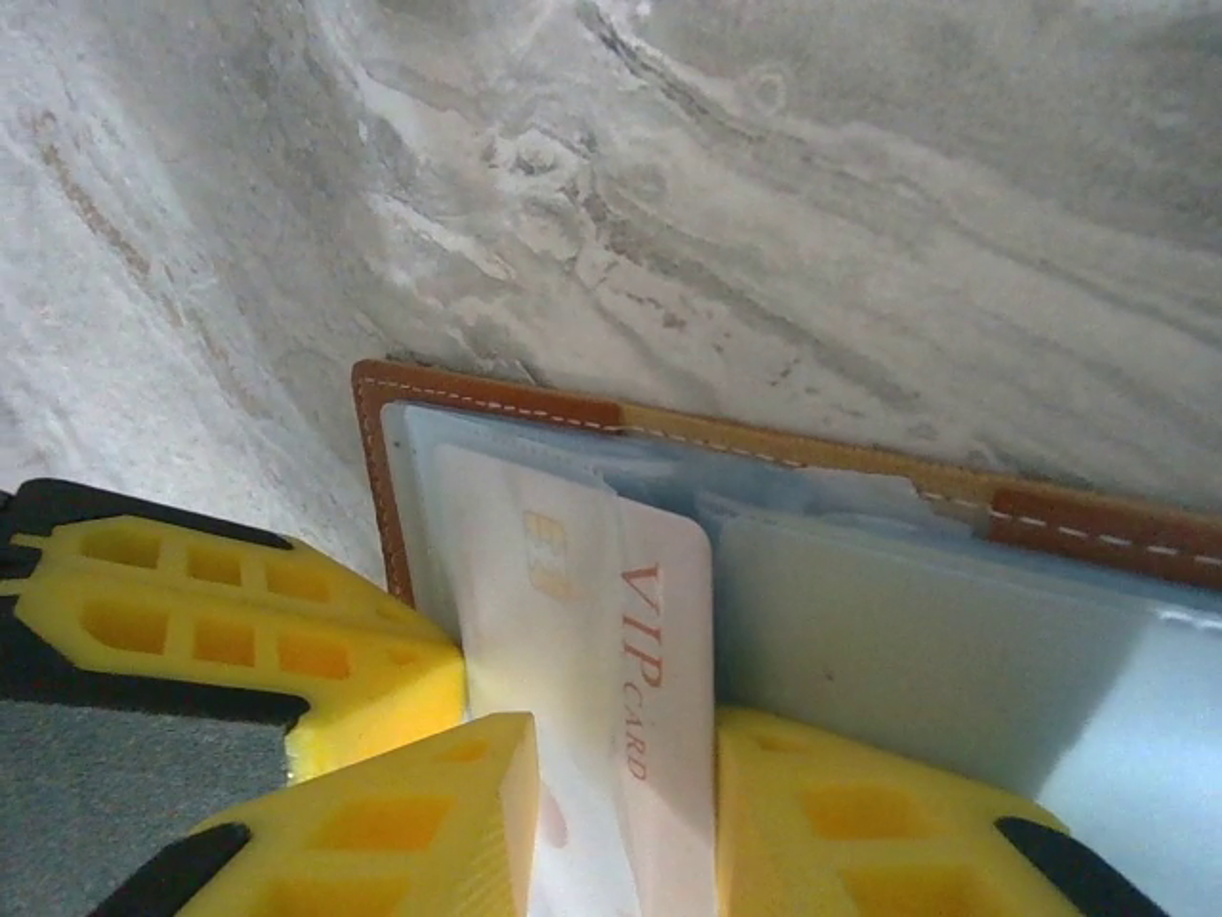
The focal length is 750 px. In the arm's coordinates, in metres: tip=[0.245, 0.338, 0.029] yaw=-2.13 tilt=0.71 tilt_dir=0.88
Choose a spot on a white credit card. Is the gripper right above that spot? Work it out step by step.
White credit card: pixel (659, 574)
Where the gripper would land: (625, 738)
Offset right in the picture ≈ 0.004 m
Offset up in the picture ≈ 0.025 m
Picture right, in the arm's axes = (cos(yaw), sin(yaw)) = (cos(-2.13), sin(-2.13)) = (-0.531, -0.848)
Picture up, in the arm's axes = (-sin(yaw), cos(yaw)) = (0.848, -0.531)
Move = offset right · picture right + offset up · picture up = 0.004 · (-0.531, -0.848) + 0.025 · (0.848, -0.531) = (0.019, -0.017) m
Goal = tip + move = (0.245, 0.338) + (0.019, -0.017) = (0.264, 0.321) m
Length of the move = √(0.019² + (-0.017)²) = 0.025 m
Lined up (within 0.02 m)? 0.025 ≥ 0.02, so no
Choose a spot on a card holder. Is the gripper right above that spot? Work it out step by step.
Card holder: pixel (497, 392)
Where the gripper would land: (625, 738)
Offset right in the picture ≈ -0.031 m
Offset up in the picture ≈ 0.038 m
Picture right, in the arm's axes = (cos(yaw), sin(yaw)) = (cos(-2.13), sin(-2.13)) = (-0.531, -0.848)
Picture up, in the arm's axes = (-sin(yaw), cos(yaw)) = (0.848, -0.531)
Move = offset right · picture right + offset up · picture up = -0.031 · (-0.531, -0.848) + 0.038 · (0.848, -0.531) = (0.049, 0.006) m
Goal = tip + move = (0.245, 0.338) + (0.049, 0.006) = (0.294, 0.344) m
Length of the move = √(0.049² + 0.006²) = 0.049 m
Lined up (within 0.02 m)? 0.049 ≥ 0.02, so no
